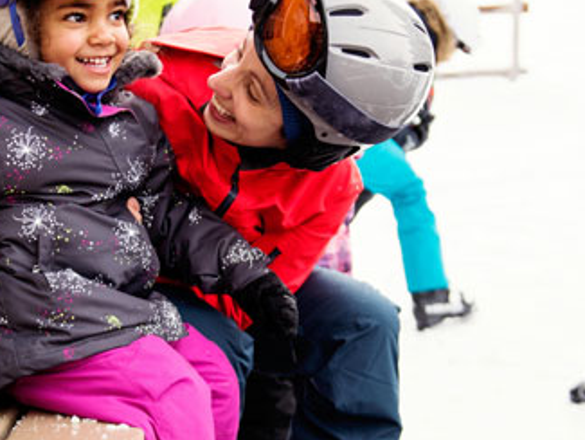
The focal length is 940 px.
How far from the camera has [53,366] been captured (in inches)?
69.0

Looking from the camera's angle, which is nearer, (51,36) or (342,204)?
(51,36)

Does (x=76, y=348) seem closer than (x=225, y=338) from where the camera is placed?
Yes

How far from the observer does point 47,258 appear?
5.99 ft

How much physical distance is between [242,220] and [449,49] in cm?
244

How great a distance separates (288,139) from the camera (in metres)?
2.04

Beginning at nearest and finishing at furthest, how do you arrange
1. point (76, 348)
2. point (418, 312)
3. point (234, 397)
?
point (76, 348), point (234, 397), point (418, 312)

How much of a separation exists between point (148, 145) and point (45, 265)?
1.35 ft

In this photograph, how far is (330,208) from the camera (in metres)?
2.31

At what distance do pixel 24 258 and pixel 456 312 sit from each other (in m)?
3.86

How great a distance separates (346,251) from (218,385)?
188 cm

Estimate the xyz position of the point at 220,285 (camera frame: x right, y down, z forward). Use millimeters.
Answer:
(-165, 150, 2149)

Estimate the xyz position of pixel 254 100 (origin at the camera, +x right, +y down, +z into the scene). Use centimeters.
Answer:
(-8, -25, 200)

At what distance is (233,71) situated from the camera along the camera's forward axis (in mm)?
2044

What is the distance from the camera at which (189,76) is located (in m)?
2.27

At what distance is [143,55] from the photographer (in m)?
2.10

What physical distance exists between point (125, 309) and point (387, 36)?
76 cm

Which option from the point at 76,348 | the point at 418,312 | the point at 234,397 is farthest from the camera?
the point at 418,312

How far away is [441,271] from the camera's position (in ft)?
17.7

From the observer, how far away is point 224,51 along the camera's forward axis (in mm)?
2257

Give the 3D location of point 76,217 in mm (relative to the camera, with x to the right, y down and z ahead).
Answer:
(-437, -5, 1881)

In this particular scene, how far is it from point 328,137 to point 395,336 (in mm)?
652
